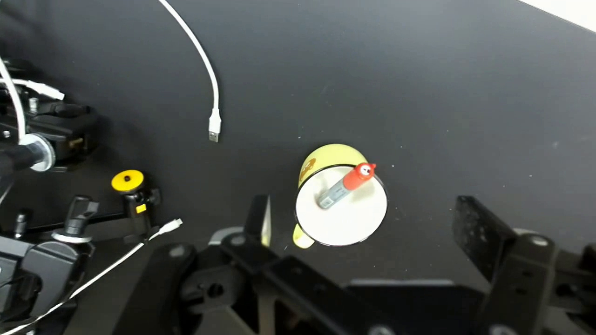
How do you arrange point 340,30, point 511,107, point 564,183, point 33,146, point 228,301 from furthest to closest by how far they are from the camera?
point 564,183 > point 511,107 > point 340,30 > point 33,146 > point 228,301

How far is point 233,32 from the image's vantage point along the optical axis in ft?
1.22

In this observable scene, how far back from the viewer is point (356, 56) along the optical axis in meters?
0.38

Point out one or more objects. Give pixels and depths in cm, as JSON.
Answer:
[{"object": "matte black table", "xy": [443, 103], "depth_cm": 39.8}, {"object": "pale yellow mug cup", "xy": [334, 154], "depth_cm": 37.6}, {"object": "marker", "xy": [346, 184], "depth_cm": 33.7}]

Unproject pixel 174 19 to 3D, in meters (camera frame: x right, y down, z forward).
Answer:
(-0.133, -0.160, 0.366)

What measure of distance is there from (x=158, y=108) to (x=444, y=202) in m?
0.38

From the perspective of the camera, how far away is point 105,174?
437mm

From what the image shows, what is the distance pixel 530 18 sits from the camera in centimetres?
36.3

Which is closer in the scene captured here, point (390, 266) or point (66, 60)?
point (66, 60)

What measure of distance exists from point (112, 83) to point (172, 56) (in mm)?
79

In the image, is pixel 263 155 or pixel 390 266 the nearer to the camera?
pixel 263 155

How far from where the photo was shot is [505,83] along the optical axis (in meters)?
0.39

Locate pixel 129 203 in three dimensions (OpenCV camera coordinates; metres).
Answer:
(-0.203, 0.041, 0.409)

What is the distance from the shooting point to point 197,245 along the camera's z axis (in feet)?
1.57

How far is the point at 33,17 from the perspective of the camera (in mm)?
367

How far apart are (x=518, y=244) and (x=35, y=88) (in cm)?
44.9

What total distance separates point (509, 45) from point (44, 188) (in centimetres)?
58.8

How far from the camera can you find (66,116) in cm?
36.5
